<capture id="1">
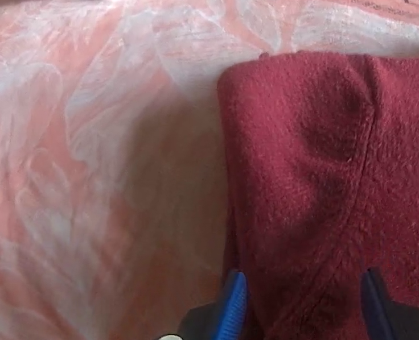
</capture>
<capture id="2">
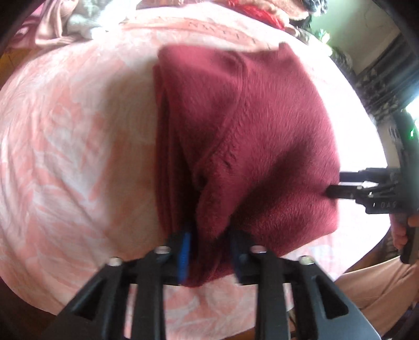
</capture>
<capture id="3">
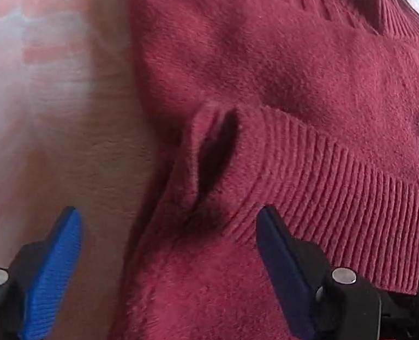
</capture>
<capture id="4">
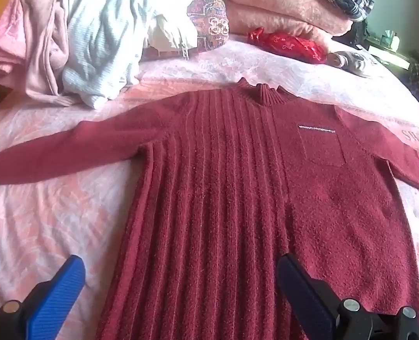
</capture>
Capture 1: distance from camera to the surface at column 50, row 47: 13.5 inches
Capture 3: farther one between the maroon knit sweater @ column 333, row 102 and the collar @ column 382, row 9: the collar
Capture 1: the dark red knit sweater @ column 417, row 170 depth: 5.9 inches
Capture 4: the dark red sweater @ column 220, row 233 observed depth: 11.6 inches
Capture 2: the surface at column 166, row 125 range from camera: 5.7 inches
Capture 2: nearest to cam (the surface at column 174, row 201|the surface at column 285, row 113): the surface at column 174, row 201
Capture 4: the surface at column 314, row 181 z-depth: 14.2 inches
